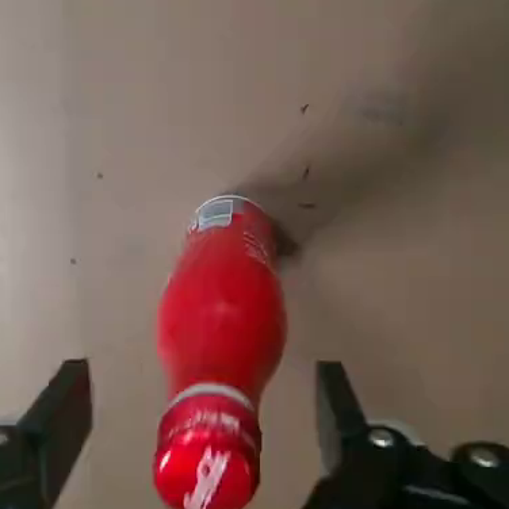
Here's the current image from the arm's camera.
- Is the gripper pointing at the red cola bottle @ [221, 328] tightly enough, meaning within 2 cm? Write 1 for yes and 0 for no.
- 1
